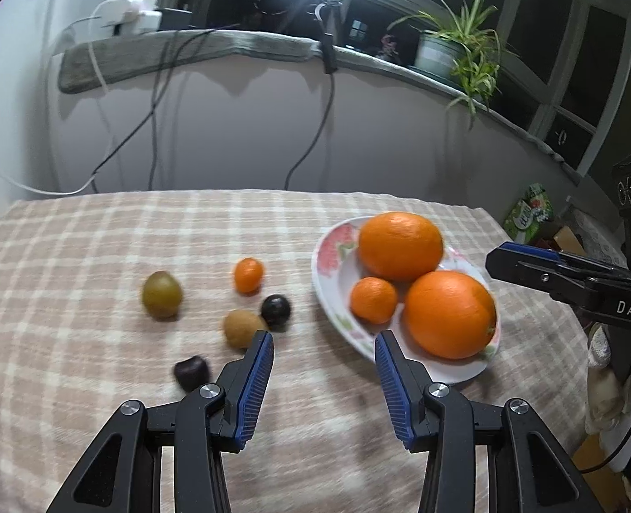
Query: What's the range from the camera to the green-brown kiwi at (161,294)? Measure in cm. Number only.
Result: 16.7
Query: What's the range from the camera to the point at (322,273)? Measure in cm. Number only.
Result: 20.8
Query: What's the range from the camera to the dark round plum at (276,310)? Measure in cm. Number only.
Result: 18.8
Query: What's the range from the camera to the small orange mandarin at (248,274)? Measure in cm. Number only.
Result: 20.7
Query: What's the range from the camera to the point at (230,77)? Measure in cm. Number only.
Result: 34.9
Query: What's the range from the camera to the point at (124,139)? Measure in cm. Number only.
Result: 35.7
